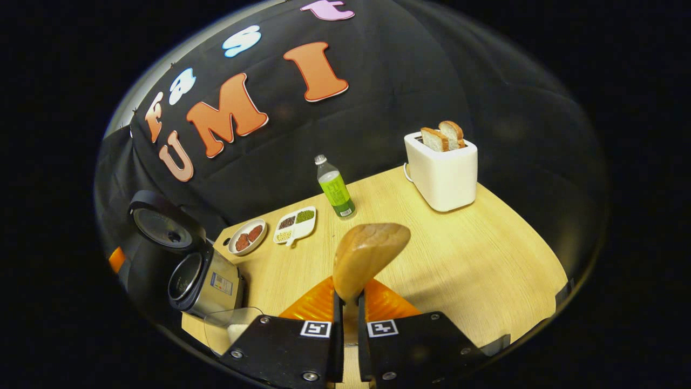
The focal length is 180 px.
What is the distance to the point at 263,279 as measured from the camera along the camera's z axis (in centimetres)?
38.3

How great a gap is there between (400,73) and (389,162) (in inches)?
16.41

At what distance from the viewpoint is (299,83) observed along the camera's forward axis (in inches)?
18.08

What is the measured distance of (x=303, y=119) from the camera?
549 millimetres

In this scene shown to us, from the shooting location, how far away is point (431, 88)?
466 millimetres

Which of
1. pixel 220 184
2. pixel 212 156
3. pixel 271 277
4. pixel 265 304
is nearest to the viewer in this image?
pixel 265 304

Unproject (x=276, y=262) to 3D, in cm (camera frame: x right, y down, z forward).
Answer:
(-20.5, 21.1, 43.0)

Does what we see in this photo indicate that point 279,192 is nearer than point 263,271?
No

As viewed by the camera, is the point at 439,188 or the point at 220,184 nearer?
the point at 439,188

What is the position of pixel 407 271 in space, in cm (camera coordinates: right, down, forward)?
(11.1, 15.5, 27.9)

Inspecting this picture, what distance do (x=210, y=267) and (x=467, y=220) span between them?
598 mm

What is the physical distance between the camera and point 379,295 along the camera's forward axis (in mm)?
100

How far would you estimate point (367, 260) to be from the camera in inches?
3.24

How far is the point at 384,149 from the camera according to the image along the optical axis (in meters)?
0.634

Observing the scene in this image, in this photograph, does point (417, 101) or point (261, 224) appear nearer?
point (417, 101)

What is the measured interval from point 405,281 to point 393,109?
60.6 cm

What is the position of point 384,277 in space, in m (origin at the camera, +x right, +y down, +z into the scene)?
(0.069, 0.170, 0.287)

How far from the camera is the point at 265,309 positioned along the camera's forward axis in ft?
0.936

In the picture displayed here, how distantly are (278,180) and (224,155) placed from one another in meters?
0.288

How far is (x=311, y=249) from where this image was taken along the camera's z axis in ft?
1.419

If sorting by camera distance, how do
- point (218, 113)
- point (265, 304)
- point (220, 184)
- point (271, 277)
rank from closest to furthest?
1. point (265, 304)
2. point (271, 277)
3. point (218, 113)
4. point (220, 184)

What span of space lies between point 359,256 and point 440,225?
329 millimetres

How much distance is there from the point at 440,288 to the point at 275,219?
64.4 cm
